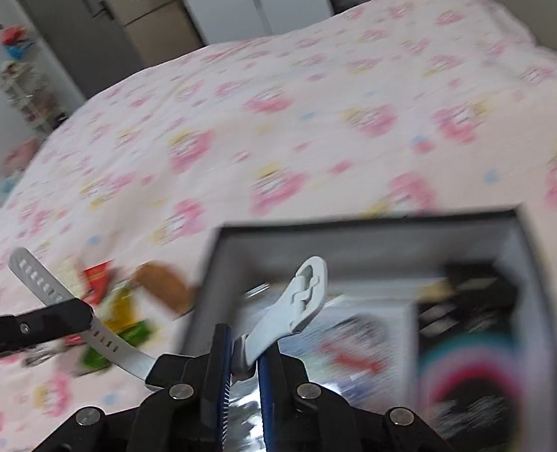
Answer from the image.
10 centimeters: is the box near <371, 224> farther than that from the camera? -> Yes
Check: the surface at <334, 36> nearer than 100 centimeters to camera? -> Yes
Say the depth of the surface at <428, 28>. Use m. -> Estimated at 0.581 meters.
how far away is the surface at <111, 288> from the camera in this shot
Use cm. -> 39.4 centimeters from the camera.
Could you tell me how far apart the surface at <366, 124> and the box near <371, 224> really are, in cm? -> About 26.4 centimeters apart.
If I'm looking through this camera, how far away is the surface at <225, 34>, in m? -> Depth: 1.534 meters.
